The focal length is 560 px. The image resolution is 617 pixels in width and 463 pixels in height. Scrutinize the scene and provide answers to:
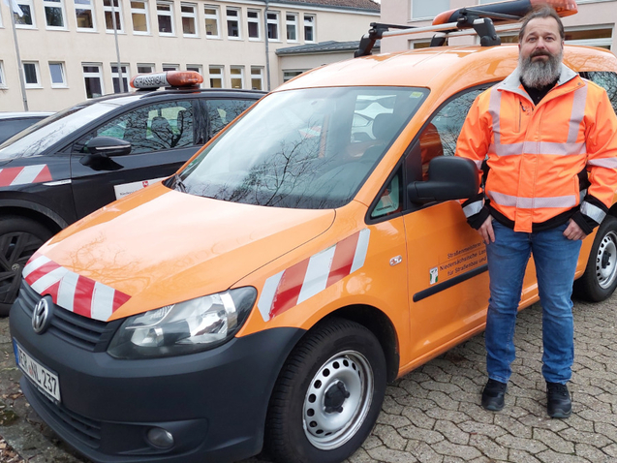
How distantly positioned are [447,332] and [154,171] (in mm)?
2907

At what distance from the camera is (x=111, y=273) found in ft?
7.13

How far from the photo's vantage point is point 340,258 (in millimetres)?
2271

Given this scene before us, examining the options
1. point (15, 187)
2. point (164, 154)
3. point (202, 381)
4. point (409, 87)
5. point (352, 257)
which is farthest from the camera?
point (164, 154)

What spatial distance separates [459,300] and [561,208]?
0.66 m

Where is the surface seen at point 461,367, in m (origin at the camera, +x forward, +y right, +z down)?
(3.33, 0.90, 0.80)

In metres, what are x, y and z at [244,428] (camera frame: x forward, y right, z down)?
(2.05, -0.23, 0.72)

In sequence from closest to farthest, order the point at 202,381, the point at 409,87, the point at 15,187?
the point at 202,381
the point at 409,87
the point at 15,187

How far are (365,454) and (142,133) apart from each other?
3.39m

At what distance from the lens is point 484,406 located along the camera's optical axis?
289 centimetres

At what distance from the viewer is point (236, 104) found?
5505 mm

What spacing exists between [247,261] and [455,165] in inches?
39.8

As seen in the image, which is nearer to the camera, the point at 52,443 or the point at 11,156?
the point at 52,443

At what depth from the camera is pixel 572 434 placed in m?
2.66

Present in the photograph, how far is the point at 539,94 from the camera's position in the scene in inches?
102

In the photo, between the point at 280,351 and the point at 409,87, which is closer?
the point at 280,351

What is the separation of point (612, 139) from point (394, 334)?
1286mm

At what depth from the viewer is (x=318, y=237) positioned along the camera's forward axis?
2246 mm

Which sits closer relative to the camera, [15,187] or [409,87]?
[409,87]

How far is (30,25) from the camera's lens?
92.5 feet

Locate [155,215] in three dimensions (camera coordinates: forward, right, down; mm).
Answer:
(2630, -719, -75)

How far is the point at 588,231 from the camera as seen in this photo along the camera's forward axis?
102 inches

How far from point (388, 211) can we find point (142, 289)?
1.11 meters
